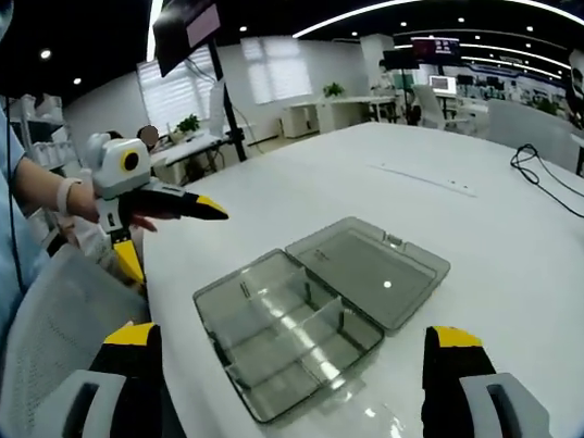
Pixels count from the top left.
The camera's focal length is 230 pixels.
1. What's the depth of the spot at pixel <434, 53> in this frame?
Around 165.0 centimeters.
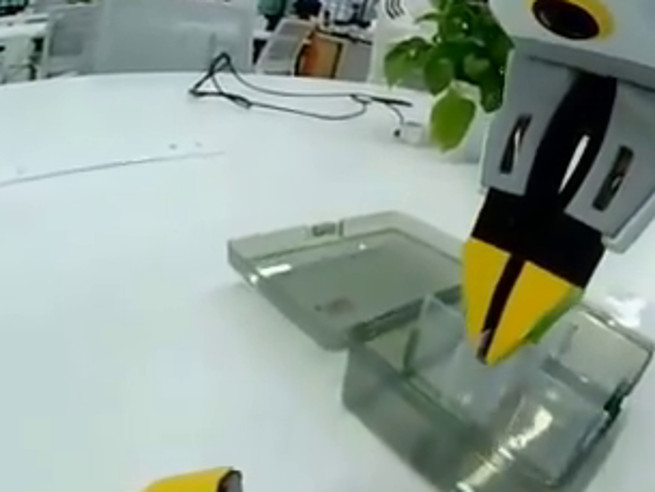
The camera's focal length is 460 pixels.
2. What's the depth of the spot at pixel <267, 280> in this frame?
Around 25.5 centimeters.
